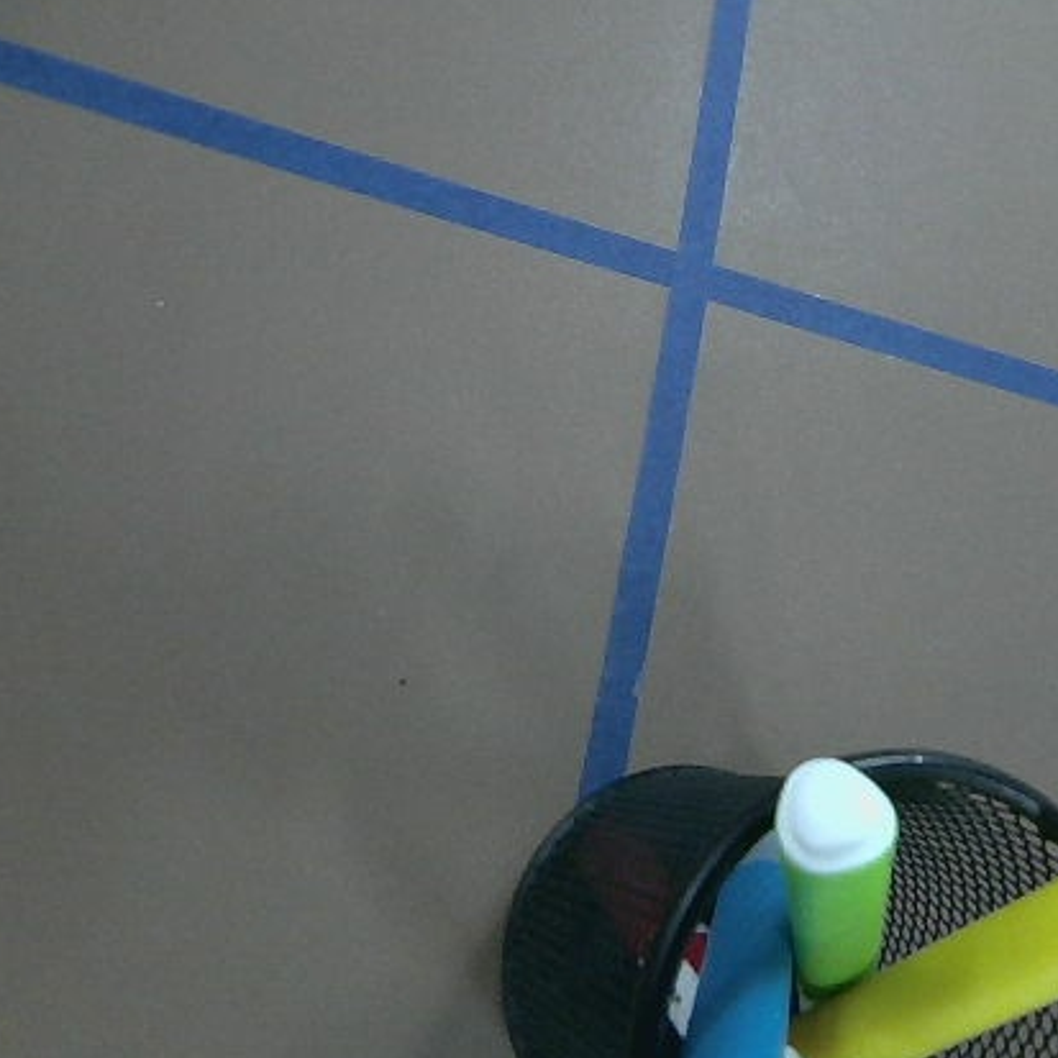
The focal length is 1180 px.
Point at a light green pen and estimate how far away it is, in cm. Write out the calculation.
Pixel: (833, 813)
Opposite edges: (787, 883), (890, 867)
Size in the image = sqrt((890 - 787)**2 + (883 - 867)**2) = 104 px
Real size ~ 1.4 cm
Distance = focal length * real size / size in the image = 1180 * 1.4 / 104 = 15.9 cm
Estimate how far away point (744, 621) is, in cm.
28.5
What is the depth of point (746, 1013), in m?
0.178
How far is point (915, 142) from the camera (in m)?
0.329
